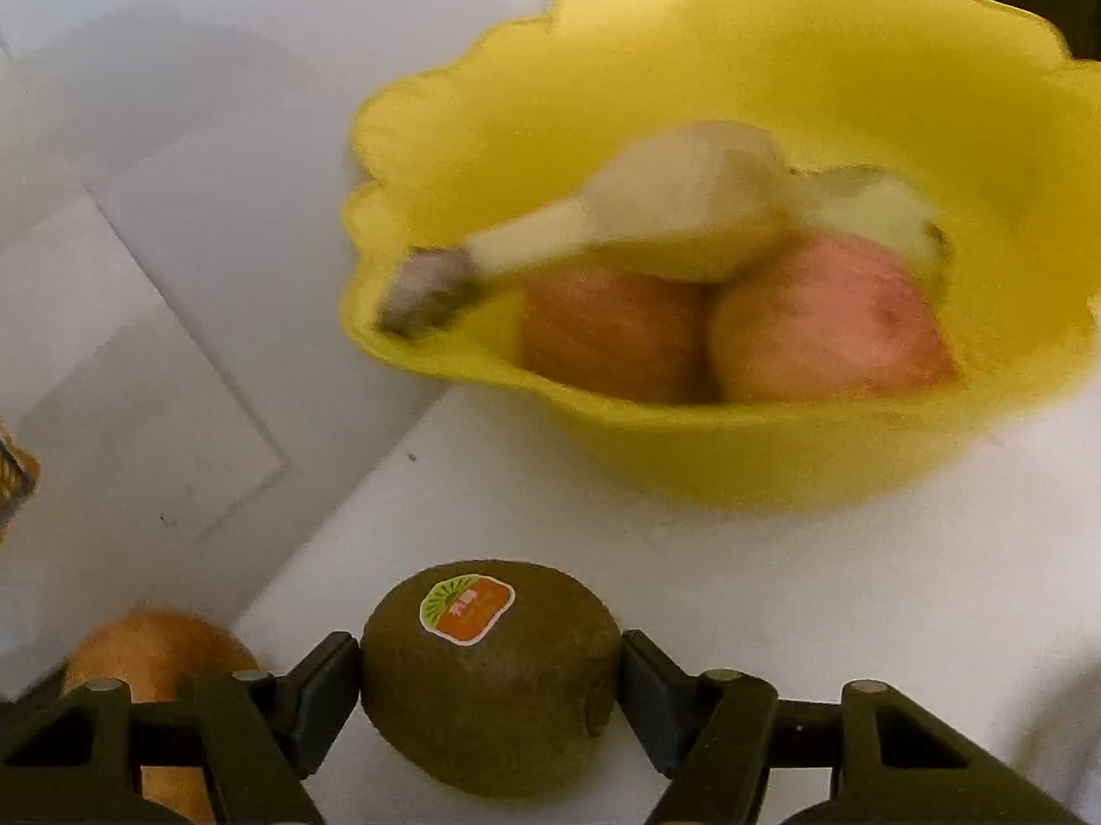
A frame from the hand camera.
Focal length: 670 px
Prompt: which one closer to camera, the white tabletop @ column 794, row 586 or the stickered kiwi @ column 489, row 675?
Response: The stickered kiwi

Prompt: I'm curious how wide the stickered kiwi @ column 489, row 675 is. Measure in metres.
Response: 0.051 metres

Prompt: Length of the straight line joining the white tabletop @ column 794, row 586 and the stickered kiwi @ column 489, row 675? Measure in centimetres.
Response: 9.3 centimetres

